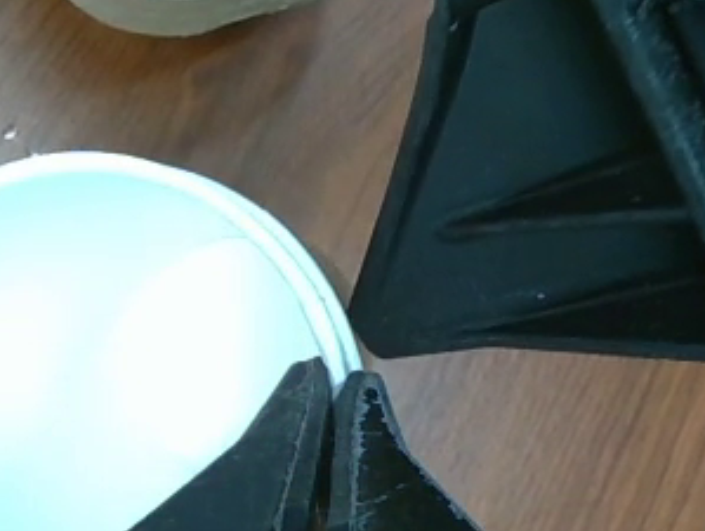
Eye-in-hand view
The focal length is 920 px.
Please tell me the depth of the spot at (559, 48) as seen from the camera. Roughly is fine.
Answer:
12 cm
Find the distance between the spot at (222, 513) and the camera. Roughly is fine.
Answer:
9 cm
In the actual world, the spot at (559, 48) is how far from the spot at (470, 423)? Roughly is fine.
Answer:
22 cm
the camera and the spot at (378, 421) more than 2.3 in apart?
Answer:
Yes
